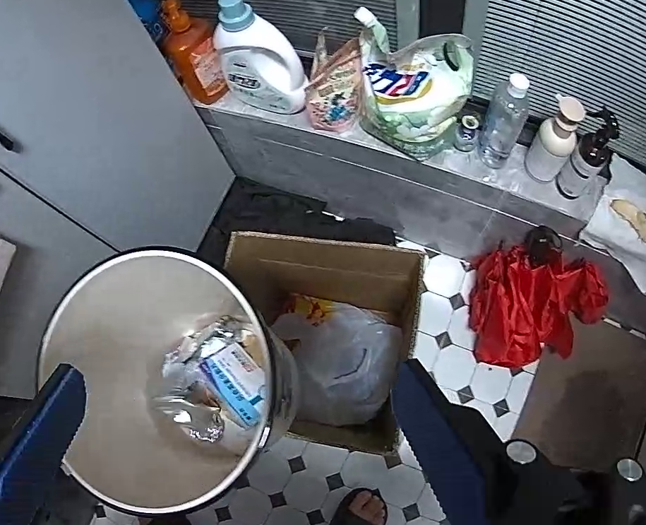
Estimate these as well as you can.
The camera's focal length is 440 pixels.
As seen in the photo, which lies farther from the camera: the point at (x=409, y=127) or the point at (x=220, y=113)?

the point at (x=220, y=113)

is the point at (x=132, y=400) more distant from the lens than the point at (x=601, y=310)

no

What's the depth to the point at (x=269, y=388) in millimeters?

316 millimeters

The point at (x=177, y=174) vs the point at (x=100, y=422), which is nearer the lens?

the point at (x=100, y=422)

How far is the point at (x=132, y=400) from the point at (x=177, y=174) in millimeters?

511 millimeters

